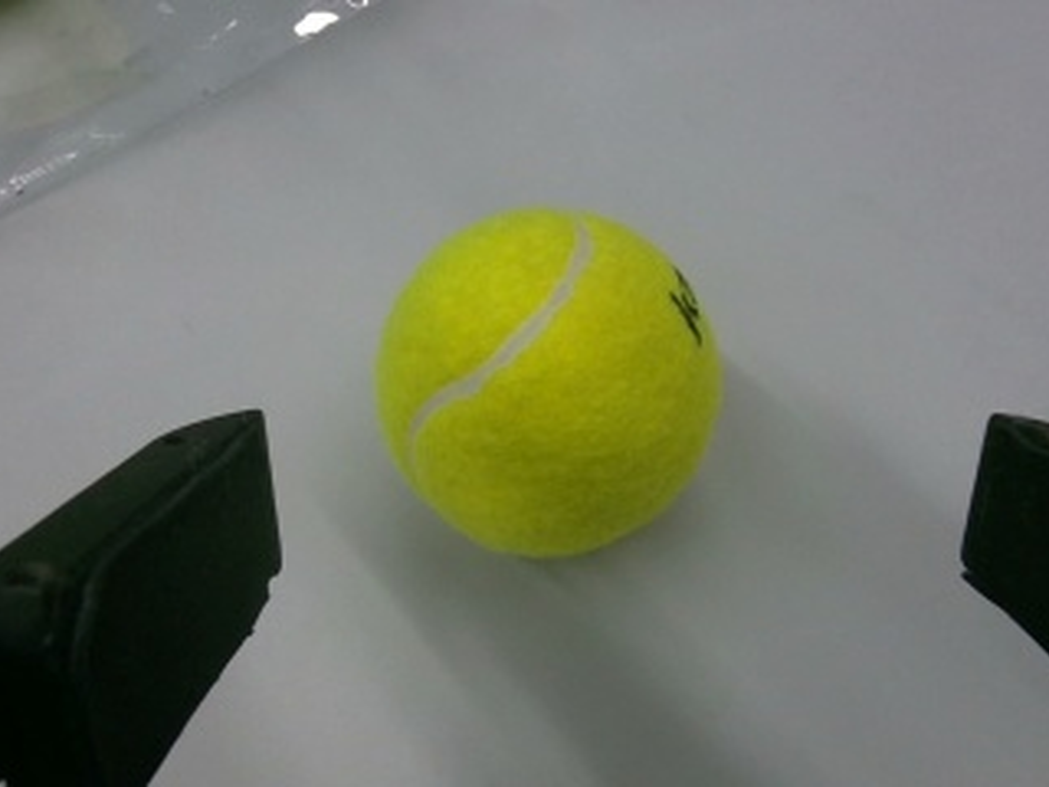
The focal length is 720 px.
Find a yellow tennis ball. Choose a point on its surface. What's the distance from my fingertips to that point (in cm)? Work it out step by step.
Where the fingertips would meet: at (615, 434), depth ≈ 11.2 cm
Yellow tennis ball: at (549, 359), depth ≈ 11.0 cm
Ahead = object depth - fingertip depth = 11.0 - 11.2 = -0.2 cm
Right of the fingertips ≈ -1.0 cm
Down from the fingertips ≈ -1.2 cm
Total distance = sqrt(ahead^2 + right^2 + down^2) = sqrt((-0.2)^2 + (-1.0)^2 + (-1.2)^2) = 1.6 cm
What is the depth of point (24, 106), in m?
0.238
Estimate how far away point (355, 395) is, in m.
0.180
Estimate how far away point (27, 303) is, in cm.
19.9
